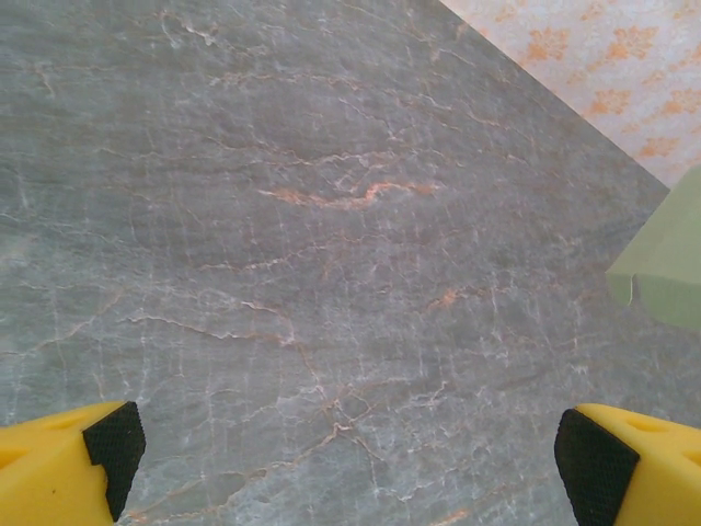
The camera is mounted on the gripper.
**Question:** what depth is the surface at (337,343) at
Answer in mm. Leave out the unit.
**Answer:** 303

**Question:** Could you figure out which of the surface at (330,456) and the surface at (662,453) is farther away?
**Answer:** surface at (330,456)

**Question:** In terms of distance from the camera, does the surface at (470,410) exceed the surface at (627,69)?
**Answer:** nope

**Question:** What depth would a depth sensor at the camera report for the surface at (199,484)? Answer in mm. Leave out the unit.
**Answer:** 233

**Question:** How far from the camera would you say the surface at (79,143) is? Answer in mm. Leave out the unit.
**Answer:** 240

